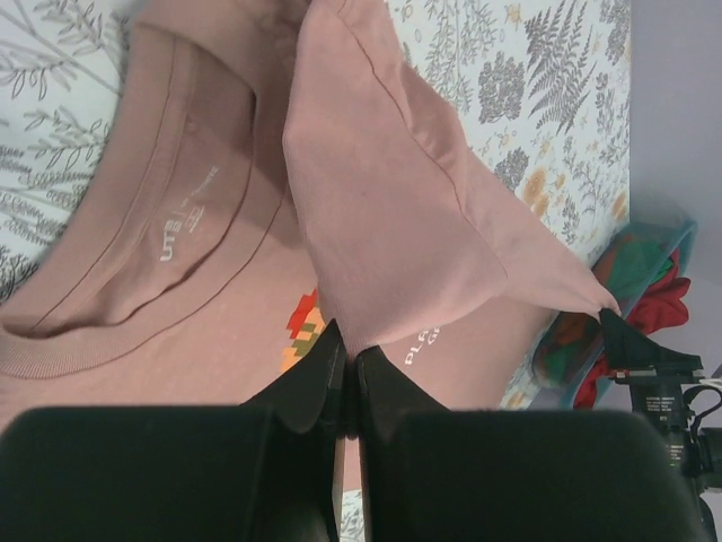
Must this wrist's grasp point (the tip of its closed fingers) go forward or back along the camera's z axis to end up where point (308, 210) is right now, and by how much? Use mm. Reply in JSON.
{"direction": "forward", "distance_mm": 24}

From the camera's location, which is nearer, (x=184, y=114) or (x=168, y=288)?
(x=184, y=114)

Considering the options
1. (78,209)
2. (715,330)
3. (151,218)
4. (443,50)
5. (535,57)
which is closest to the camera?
(78,209)

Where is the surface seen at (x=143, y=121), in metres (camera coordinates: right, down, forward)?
(-0.090, -0.066, 0.189)

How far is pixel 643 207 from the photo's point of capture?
27.91 inches

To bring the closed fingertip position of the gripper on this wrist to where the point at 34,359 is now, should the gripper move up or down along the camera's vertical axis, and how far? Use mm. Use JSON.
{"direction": "down", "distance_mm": 21}

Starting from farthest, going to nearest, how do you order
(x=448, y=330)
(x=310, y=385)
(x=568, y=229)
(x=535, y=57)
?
(x=568, y=229)
(x=448, y=330)
(x=535, y=57)
(x=310, y=385)

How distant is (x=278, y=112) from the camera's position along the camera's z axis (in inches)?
8.80

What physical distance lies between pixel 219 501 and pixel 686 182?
0.782 metres

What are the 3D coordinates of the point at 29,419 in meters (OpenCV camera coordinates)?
(-0.025, 0.011, 0.034)

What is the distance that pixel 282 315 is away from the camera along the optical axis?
298 mm

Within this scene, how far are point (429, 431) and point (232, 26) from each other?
0.684 feet

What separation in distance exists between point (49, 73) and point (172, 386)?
0.570ft

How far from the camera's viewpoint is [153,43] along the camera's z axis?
176 millimetres

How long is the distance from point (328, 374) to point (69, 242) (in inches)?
6.22

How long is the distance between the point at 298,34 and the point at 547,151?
1.054ft

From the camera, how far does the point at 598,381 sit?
0.761 m

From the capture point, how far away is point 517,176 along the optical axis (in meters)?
0.425

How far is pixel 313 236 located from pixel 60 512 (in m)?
0.140

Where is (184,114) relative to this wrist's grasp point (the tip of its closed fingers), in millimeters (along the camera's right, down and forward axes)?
(-74, -90, 49)

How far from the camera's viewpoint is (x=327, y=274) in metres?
0.155

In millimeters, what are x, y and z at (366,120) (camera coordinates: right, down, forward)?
(7, -78, 223)

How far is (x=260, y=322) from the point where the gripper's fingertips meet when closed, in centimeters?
15.0

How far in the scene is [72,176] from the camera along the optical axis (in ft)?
0.598

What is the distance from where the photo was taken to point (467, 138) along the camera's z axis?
1.135 feet

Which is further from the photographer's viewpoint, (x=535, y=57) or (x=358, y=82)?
(x=535, y=57)

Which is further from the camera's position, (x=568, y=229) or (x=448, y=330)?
(x=568, y=229)
